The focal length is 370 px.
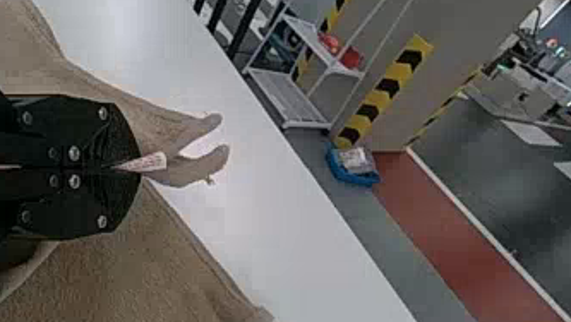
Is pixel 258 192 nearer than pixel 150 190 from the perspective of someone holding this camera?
No

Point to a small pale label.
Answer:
(146, 163)

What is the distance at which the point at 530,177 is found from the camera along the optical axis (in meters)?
4.300

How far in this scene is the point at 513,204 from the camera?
3.355 m

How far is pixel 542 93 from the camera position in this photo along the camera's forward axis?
7.033 metres

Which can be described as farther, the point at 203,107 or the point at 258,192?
the point at 203,107

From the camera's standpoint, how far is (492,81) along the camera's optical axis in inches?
239.33

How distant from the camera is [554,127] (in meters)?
7.912

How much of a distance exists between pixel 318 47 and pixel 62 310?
81.27 inches

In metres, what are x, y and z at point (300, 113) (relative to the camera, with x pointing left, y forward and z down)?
(-0.092, 2.350, -0.295)

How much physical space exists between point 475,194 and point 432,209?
2.716 feet

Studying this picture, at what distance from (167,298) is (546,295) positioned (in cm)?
283.6

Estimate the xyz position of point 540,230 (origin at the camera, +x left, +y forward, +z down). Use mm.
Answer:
(-2132, 3211, 583)

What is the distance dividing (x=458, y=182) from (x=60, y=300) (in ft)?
10.723

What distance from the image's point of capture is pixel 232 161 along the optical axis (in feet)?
1.386

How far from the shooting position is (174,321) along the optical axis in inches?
9.88

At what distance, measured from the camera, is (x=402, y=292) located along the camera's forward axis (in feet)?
5.663

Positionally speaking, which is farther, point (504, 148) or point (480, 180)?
point (504, 148)
